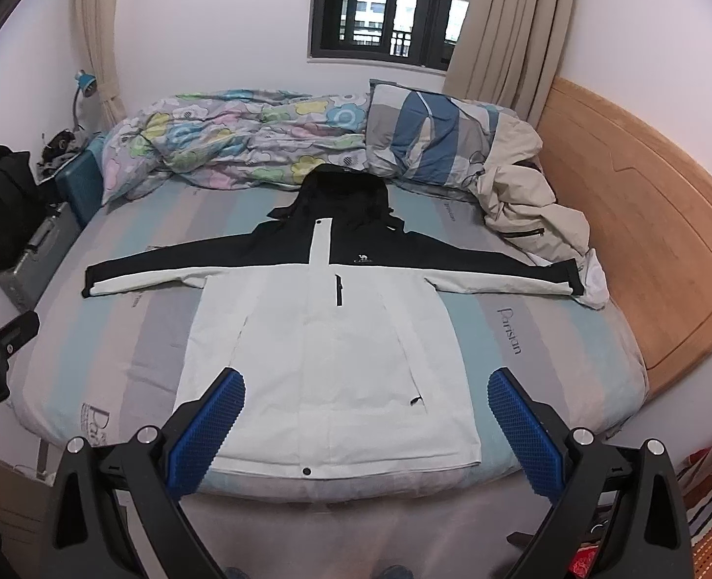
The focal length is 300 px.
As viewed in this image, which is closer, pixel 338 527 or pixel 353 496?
pixel 353 496

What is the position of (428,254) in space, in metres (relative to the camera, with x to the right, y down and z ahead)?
(0.208, -0.099, 0.842)

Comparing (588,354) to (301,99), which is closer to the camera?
(588,354)

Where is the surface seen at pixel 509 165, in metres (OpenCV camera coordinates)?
(0.520, -0.424, 0.874)

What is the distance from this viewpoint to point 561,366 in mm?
604

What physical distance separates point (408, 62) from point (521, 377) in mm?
1319

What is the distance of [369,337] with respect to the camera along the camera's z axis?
25.75 inches

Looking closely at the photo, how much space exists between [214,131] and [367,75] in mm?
680

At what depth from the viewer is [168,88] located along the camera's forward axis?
3.164 ft

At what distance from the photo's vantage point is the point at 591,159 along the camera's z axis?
77.0 centimetres

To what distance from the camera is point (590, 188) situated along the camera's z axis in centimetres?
80.6

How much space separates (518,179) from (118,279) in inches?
51.74

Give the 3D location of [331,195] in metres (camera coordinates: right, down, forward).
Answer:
(-0.086, -0.320, 0.990)

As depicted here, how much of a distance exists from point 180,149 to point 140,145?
226 mm

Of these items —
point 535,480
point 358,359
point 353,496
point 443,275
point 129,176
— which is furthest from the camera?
point 129,176

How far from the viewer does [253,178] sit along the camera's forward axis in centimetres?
103.1

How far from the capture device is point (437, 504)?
2.331 feet

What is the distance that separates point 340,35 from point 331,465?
5.089 feet

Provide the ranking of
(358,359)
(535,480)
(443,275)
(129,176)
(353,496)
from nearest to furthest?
(535,480) < (353,496) < (358,359) < (443,275) < (129,176)

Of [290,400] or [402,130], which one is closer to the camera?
[290,400]

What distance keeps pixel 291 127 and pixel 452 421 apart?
1.064 m

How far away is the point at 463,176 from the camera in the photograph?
39.35 inches

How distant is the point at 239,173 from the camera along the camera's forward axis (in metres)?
1.020
